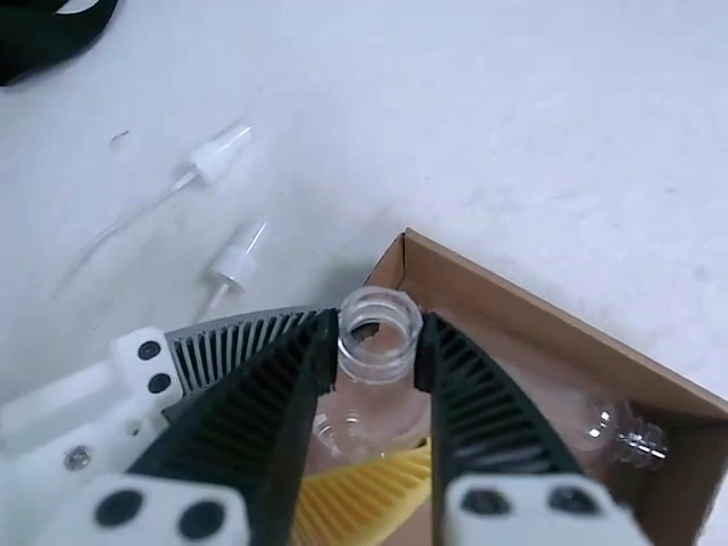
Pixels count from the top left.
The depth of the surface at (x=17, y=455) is 0.120 m.
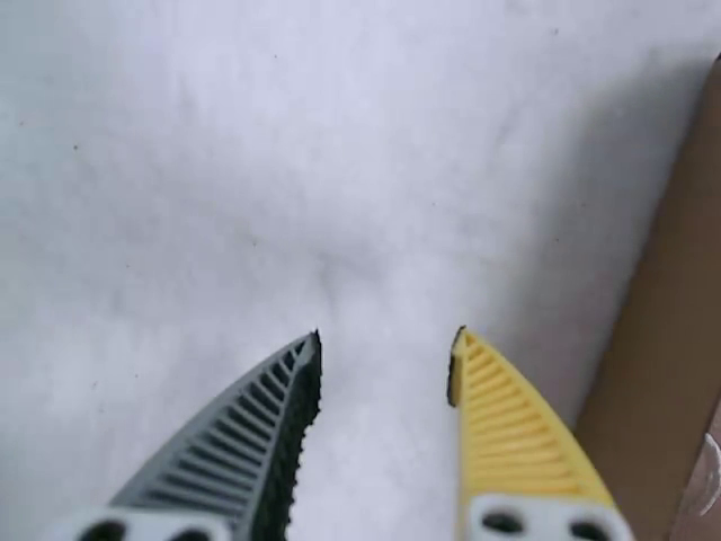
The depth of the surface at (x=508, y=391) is 0.104 m.
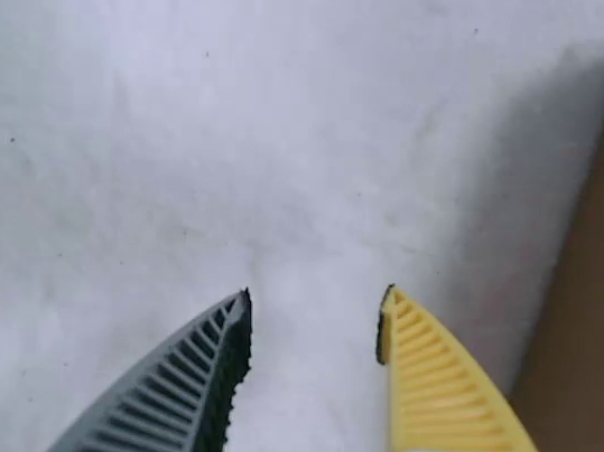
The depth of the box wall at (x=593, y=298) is 0.130 m.
